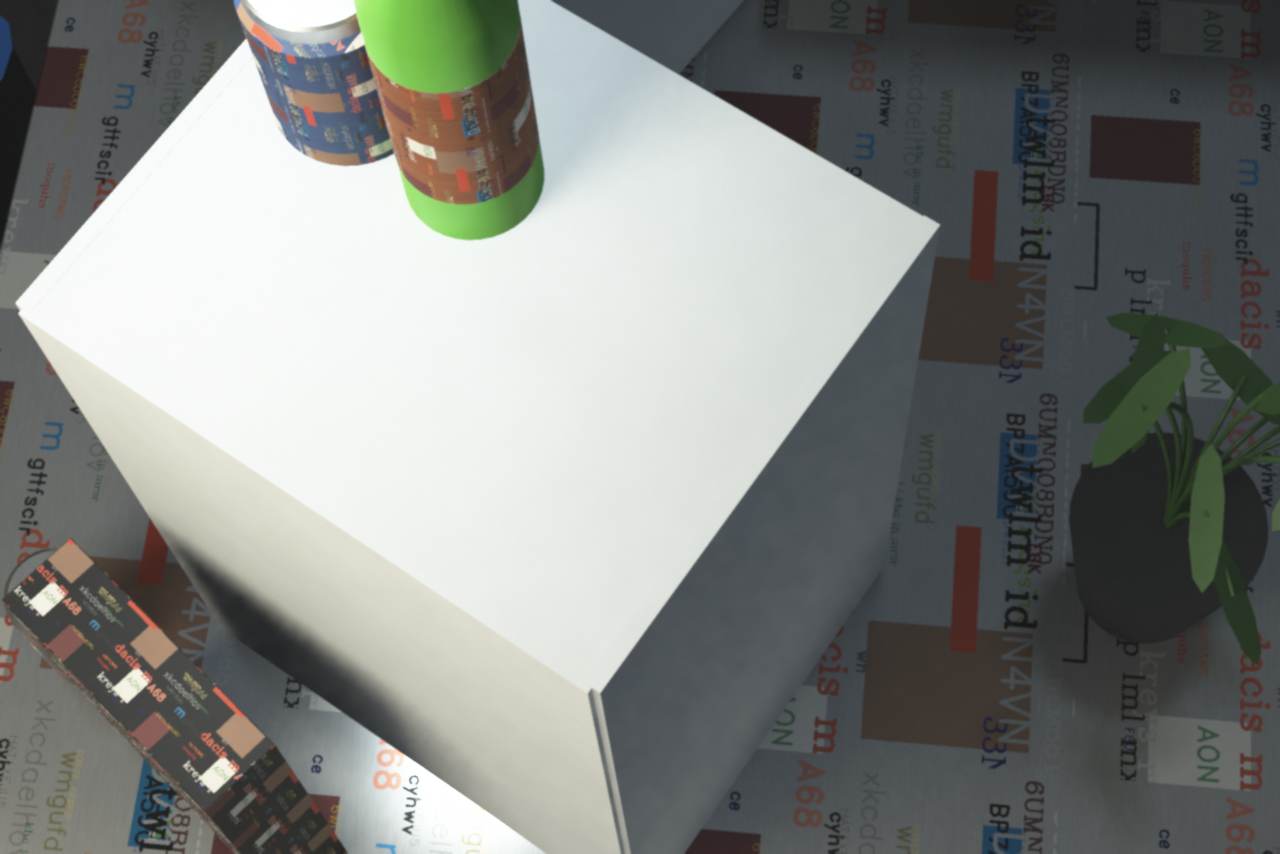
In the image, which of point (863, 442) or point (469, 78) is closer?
point (469, 78)

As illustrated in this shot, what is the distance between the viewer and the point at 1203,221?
183.9 centimetres

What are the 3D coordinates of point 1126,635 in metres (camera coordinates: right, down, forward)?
(0.347, 0.149, 1.688)

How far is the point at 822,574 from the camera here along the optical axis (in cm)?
152.7

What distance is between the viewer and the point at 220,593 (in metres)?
1.607

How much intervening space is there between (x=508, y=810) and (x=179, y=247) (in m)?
0.521

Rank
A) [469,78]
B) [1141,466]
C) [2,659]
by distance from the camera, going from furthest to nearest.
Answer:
[2,659] → [1141,466] → [469,78]

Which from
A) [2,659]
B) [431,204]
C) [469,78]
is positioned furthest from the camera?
[2,659]

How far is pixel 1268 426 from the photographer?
5.804 feet

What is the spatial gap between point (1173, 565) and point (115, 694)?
2.307 feet

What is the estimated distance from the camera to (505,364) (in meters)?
1.229

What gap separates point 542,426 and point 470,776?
448mm

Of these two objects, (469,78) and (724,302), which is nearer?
(469,78)

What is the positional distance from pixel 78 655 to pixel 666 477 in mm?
441

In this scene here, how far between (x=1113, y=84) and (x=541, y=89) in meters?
0.742

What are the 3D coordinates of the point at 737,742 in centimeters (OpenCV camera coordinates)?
(6.6, 21.3, 159.8)

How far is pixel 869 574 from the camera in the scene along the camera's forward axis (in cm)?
169.9

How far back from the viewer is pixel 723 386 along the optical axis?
1.219m

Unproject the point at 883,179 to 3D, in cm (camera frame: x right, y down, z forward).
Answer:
(19.2, -19.5, 186.4)

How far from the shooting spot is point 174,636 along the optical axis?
1738 mm

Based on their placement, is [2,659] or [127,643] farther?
[2,659]

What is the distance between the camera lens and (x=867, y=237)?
1250 millimetres

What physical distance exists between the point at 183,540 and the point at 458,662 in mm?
306
